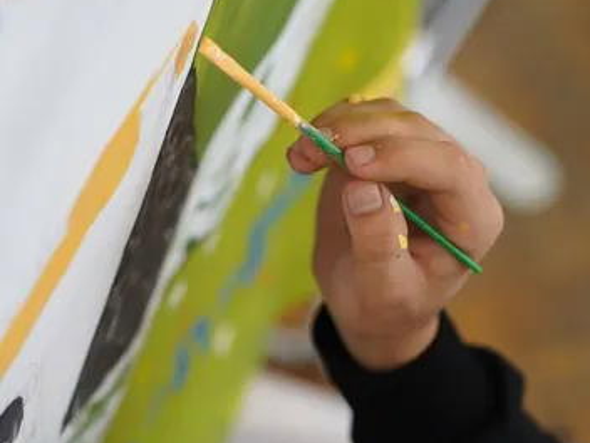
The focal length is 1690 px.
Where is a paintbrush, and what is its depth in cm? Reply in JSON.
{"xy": [314, 135], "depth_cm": 84.5}
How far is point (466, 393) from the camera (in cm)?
111.1
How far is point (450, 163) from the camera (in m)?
0.949
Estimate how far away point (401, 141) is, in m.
0.911
